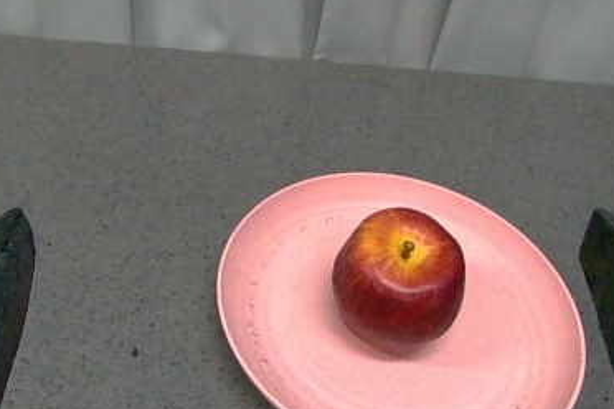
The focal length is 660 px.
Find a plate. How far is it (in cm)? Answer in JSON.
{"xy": [489, 390], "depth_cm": 39.0}
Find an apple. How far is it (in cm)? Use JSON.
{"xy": [400, 264], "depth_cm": 37.8}
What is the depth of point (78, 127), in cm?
60.2
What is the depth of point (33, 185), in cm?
53.3
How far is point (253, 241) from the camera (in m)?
0.460
